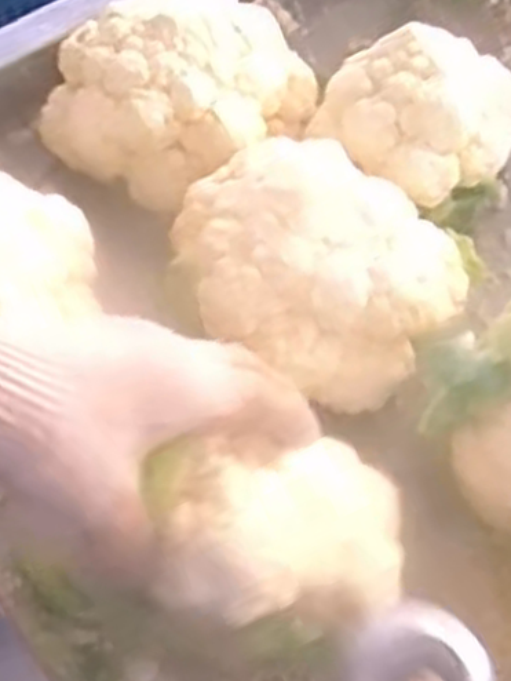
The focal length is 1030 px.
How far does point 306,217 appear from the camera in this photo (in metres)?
0.55

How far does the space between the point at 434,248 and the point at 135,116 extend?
0.639 ft

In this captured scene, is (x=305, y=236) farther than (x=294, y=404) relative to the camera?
Yes

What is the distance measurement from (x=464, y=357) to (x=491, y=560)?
0.14m

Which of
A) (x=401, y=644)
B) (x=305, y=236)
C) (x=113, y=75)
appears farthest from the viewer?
(x=113, y=75)

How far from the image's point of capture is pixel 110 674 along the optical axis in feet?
1.78

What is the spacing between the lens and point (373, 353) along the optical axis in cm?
55.3

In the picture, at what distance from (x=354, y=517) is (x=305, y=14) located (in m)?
0.46

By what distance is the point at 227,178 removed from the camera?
58.1 centimetres

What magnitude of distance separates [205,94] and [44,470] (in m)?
0.30

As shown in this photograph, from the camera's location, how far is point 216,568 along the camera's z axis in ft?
1.41

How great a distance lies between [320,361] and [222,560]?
0.15m

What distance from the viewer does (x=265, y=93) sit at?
646mm

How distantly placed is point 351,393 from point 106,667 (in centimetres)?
19.7

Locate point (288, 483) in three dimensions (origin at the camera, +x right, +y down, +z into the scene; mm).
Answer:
(15, 64, 462)

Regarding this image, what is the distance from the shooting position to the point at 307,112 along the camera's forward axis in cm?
67.1

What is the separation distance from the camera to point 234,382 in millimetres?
450

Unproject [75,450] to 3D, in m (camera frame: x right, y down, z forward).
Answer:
(-0.071, 0.043, 0.402)

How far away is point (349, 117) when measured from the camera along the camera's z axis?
635 millimetres

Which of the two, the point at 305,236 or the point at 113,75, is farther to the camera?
the point at 113,75

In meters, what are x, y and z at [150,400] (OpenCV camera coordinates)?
(-0.043, 0.025, 0.423)

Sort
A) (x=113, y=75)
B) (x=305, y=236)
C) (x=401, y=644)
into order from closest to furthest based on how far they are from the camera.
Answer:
(x=401, y=644)
(x=305, y=236)
(x=113, y=75)
